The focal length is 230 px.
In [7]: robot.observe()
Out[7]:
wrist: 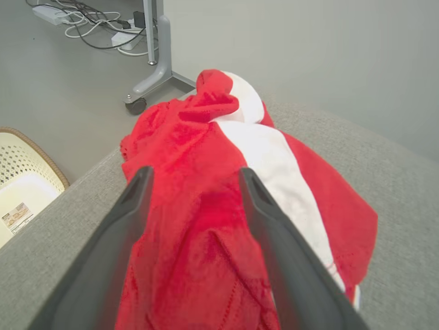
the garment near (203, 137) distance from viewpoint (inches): 6.1
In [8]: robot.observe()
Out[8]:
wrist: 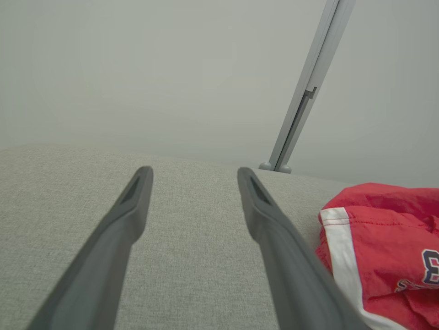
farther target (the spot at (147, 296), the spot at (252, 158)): spot at (252, 158)
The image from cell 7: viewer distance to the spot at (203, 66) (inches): 26.3
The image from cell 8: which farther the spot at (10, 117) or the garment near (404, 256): spot at (10, 117)
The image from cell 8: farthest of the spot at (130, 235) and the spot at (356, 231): spot at (356, 231)
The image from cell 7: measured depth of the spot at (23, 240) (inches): 6.3
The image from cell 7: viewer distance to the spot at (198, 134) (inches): 6.2
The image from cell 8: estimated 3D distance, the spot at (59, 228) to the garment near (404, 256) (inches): 13.2
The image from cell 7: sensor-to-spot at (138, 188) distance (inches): 3.3
